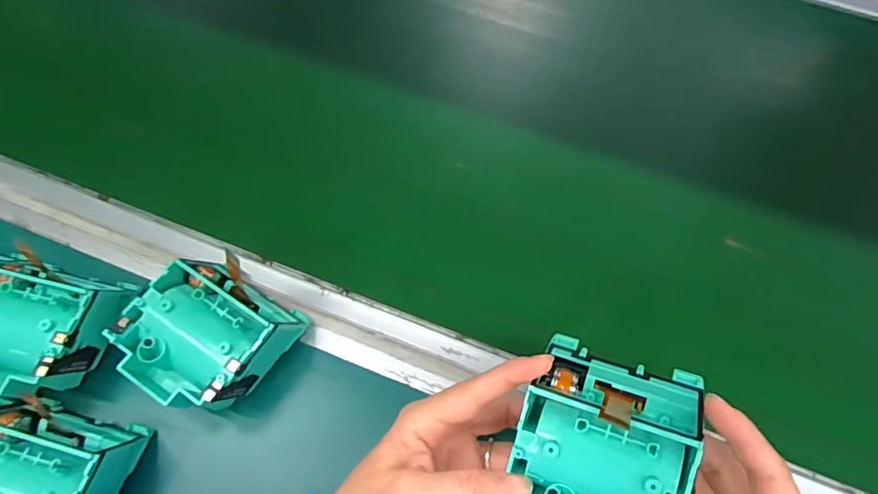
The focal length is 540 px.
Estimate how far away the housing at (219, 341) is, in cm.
31.0
